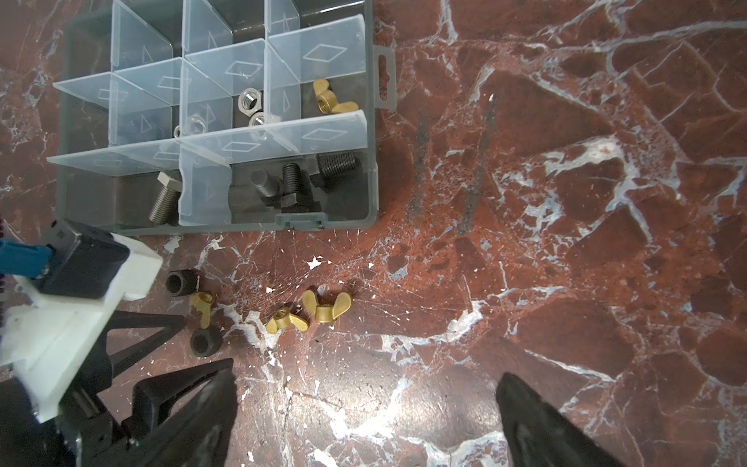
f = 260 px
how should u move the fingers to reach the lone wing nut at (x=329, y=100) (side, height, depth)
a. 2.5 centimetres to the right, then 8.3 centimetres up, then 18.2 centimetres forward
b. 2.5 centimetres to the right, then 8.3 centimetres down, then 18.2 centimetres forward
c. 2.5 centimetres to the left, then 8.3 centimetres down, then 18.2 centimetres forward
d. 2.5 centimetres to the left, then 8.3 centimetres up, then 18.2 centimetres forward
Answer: d.
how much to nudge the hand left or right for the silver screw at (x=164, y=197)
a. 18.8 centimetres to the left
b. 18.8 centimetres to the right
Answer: a.
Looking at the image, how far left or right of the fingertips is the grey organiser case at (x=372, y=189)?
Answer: 0.8 centimetres to the right
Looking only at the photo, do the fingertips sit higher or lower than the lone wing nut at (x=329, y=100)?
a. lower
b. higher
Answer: a.
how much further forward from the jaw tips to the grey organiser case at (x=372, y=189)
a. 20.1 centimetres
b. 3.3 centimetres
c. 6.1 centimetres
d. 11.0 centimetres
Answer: d.
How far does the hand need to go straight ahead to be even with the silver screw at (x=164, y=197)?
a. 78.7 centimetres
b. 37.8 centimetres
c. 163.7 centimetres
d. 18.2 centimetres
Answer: d.
